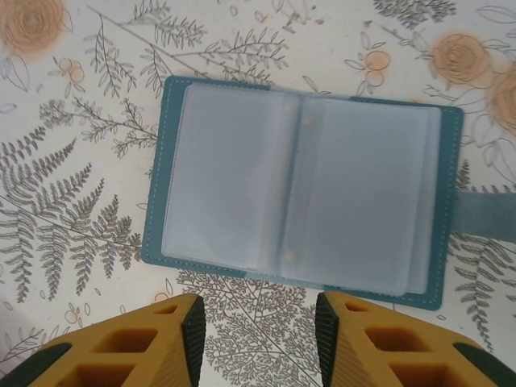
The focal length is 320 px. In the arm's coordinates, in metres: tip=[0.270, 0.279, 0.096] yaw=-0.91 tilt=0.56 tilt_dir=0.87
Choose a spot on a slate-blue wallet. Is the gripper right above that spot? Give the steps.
Slate-blue wallet: pixel (289, 187)
Going straight down, the gripper lands at: (278, 270)
Offset right in the image ~ 0.007 m
Offset up in the image ~ 0.043 m
Image right, in the arm's axes = (cos(yaw), sin(yaw)) = (cos(-0.91), sin(-0.91)) = (0.614, -0.790)
Image up, in the arm's axes = (-sin(yaw), cos(yaw)) = (0.790, 0.614)
Move = offset right * image right + offset up * image up = 0.007 * (0.614, -0.790) + 0.043 * (0.790, 0.614) = (0.038, 0.021) m
New position = tip + move = (0.270, 0.279) + (0.038, 0.021) = (0.308, 0.300) m
Distance to move = sqrt(0.038**2 + 0.021**2) = 0.043 m
Lined up (within 0.02 m)? 0.043 >= 0.02, so no
